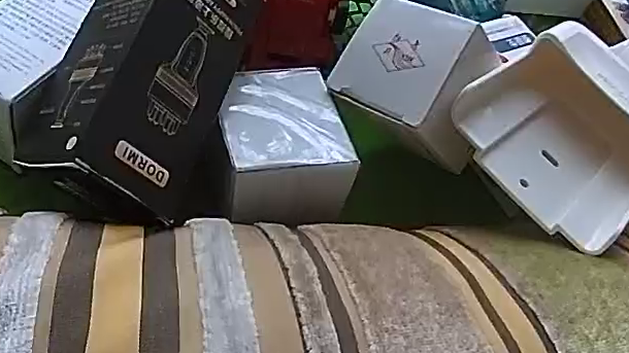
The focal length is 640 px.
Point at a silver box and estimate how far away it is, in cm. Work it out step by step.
Position in the image: (286, 146)
Edges: (219, 146), (354, 146)
Size in the image = 354 − 219 = 135 px
True size ≈ 4.2 cm
Depth = focal length × true size ÷ size in the image = 640 × 4.2 ÷ 135 = 19.9 cm
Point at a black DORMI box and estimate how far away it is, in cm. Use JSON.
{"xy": [136, 74], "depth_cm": 17.1}
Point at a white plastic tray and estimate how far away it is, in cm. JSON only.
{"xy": [569, 136], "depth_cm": 19.5}
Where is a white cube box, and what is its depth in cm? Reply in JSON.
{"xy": [409, 74], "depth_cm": 18.8}
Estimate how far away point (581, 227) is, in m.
0.164
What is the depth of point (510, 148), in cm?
18.4
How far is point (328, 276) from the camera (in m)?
0.137
